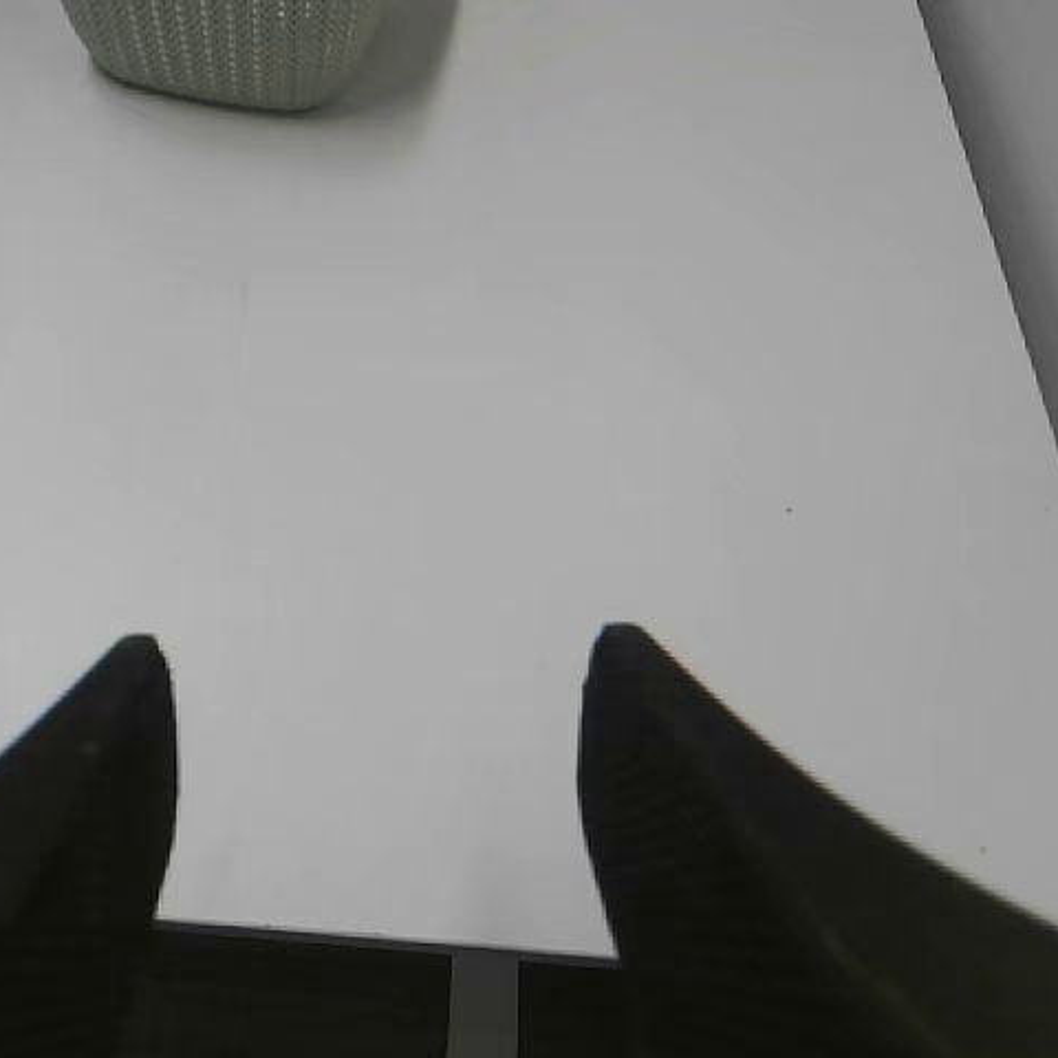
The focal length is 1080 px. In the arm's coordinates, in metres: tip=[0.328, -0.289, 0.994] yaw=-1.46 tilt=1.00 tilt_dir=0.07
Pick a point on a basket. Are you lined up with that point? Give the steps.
Basket: at (239, 54)
Spot straight below the gripper: (332, 1004)
Error right in the picture ≈ -0.043 m
Error up in the picture ≈ 0.349 m
Picture right, in the arm's axes = (cos(yaw), sin(yaw)) = (cos(-1.46), sin(-1.46)) = (0.111, -0.994)
Picture up, in the arm's axes = (-sin(yaw), cos(yaw)) = (0.994, 0.111)
Move = error right × picture right + error up × picture up = -0.043 × (0.111, -0.994) + 0.349 × (0.994, 0.111) = (0.342, 0.081) m
New position = tip + move = (0.328, -0.289) + (0.342, 0.081) = (0.670, -0.208) m
Length of the move = √(0.342² + 0.081²) = 0.351 m
Lined up (within 0.02 m)? 0.351 ≥ 0.02, so no
